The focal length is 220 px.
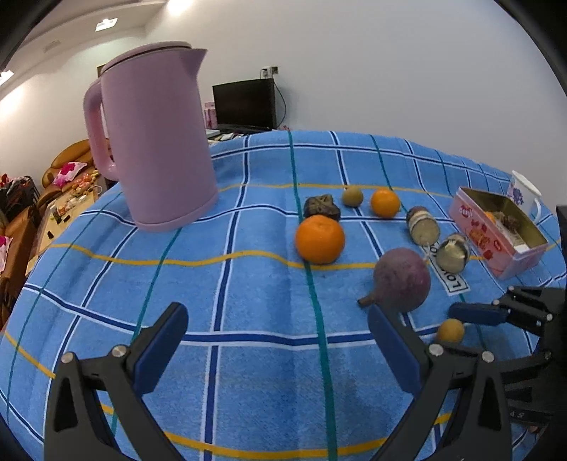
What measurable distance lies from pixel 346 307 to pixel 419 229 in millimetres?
134

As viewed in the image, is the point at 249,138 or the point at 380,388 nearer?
the point at 380,388

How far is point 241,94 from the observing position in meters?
1.553

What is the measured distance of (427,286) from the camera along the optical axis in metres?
0.134

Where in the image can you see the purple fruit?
[402,280]

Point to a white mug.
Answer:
[524,192]

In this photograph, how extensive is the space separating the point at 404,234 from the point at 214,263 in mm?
218

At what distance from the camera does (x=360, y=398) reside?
0.105 metres

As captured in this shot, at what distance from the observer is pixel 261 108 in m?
1.531

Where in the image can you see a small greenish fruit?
(352, 196)

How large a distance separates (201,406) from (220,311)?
74 mm

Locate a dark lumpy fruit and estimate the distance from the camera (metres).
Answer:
[321,206], 0.235 metres

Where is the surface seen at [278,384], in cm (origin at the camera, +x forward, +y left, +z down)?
(11.5, 0.0, 8.9)

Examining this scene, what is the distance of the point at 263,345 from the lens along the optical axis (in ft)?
0.433

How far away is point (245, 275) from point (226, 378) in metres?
0.085

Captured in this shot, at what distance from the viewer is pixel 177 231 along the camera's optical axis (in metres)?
0.251

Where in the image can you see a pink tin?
(495, 241)

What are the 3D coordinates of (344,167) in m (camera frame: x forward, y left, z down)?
(0.330, -0.109, -0.124)

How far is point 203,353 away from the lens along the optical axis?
13.1 cm

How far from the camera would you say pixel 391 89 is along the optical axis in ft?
3.125

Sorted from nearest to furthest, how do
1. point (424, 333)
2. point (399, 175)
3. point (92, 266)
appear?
point (424, 333)
point (92, 266)
point (399, 175)

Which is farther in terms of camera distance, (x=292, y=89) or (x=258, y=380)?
(x=292, y=89)

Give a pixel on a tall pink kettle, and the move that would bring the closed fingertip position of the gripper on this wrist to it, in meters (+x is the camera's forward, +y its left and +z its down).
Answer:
[156,142], offset (0.061, 0.133, -0.144)
